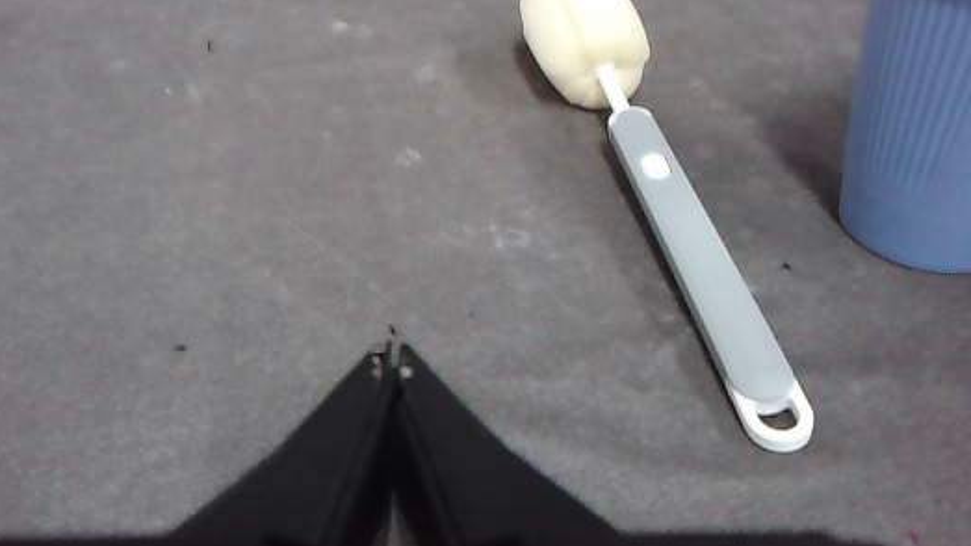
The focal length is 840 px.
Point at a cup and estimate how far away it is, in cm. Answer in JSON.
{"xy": [906, 160], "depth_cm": 28.3}
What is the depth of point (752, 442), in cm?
24.5
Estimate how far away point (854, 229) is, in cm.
31.6
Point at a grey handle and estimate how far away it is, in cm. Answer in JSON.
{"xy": [754, 368], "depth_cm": 25.2}
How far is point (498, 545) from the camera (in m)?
0.065
